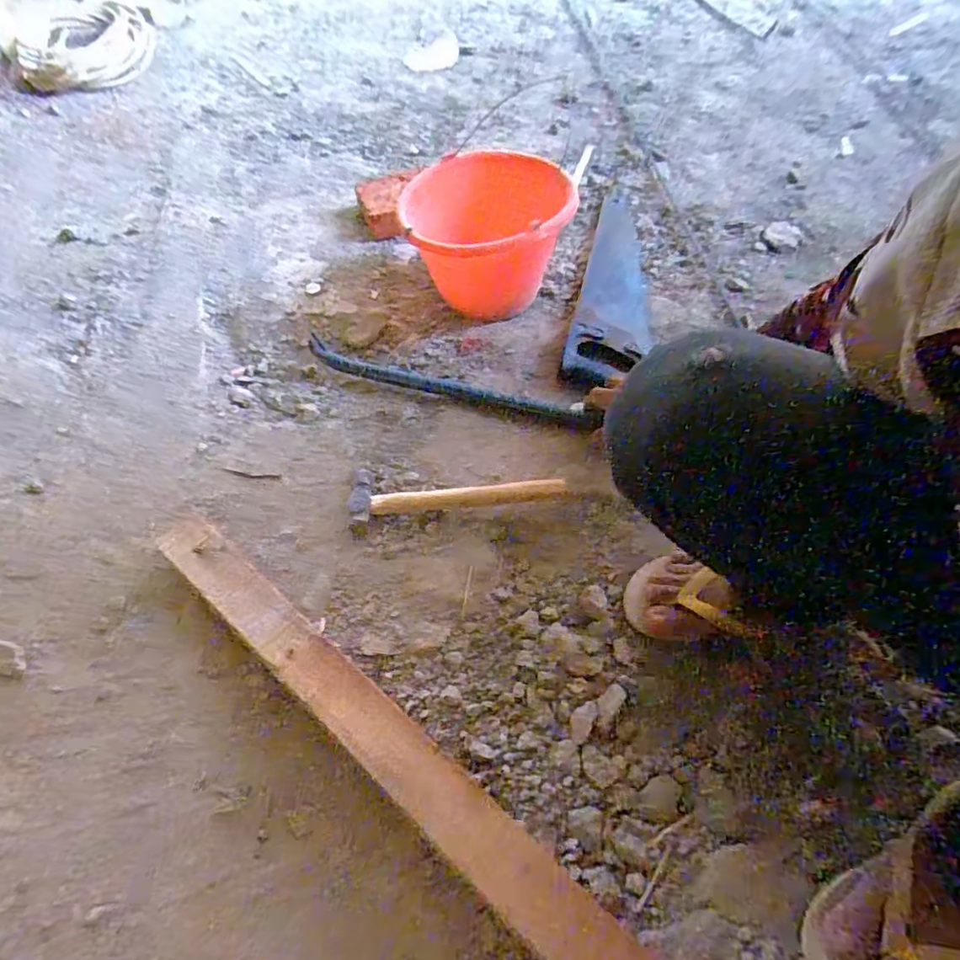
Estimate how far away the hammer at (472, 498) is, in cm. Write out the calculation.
Edges: (348, 500), (565, 496)
Actual size across the view ≈ 26.7 cm
Size in the image = √((565 - 348)² + (500 - 496)²) = 217 px
Focal length ≈ 560 px
Depth = focal length · actual size / size in the image = 560 · 26.7 / 217 = 68.9 cm
